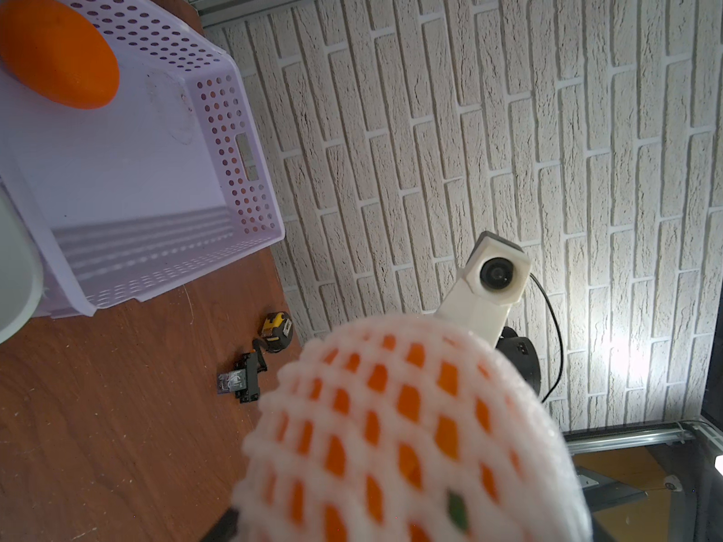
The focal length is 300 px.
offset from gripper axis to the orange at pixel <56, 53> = 276 mm left; 130 mm up
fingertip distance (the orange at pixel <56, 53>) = 381 mm
